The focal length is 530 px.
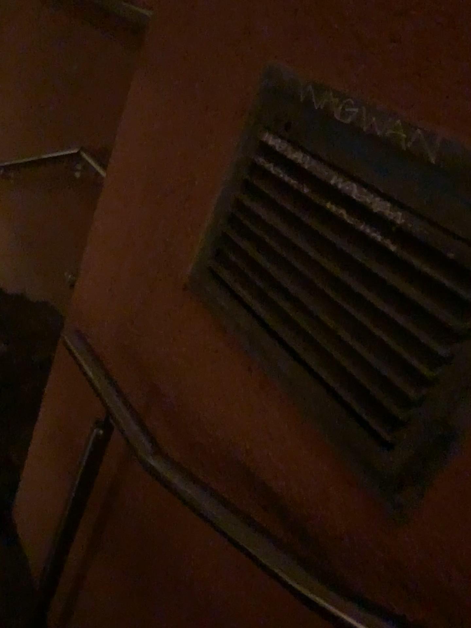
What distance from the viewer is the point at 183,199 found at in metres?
0.96

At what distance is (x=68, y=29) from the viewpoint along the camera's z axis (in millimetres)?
2889

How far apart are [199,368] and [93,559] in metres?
0.66

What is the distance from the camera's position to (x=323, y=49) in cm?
70

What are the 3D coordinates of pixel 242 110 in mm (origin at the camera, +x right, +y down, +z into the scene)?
(13, -309, 825)

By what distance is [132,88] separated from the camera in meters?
1.11

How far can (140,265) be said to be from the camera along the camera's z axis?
3.48 feet

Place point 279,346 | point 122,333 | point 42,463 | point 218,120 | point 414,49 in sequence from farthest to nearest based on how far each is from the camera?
point 42,463 → point 122,333 → point 218,120 → point 279,346 → point 414,49

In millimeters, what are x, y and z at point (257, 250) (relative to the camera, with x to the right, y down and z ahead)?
(33, -83, 769)

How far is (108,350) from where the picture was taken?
1158mm

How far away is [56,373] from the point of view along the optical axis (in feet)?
4.86

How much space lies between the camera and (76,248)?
9.07ft

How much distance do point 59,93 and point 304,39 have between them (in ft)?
8.75

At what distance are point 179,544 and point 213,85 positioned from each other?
2.68ft

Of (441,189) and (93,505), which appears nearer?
(441,189)

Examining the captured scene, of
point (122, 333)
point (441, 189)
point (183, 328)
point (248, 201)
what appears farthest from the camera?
point (122, 333)

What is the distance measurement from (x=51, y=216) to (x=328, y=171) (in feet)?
8.89

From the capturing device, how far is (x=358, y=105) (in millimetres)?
649

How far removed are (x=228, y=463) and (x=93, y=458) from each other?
324mm

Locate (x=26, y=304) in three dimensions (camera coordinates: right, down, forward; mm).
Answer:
(-1125, -17, 2844)

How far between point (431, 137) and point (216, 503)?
0.53 m

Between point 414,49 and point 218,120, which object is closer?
point 414,49

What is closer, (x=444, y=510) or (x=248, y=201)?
(x=444, y=510)
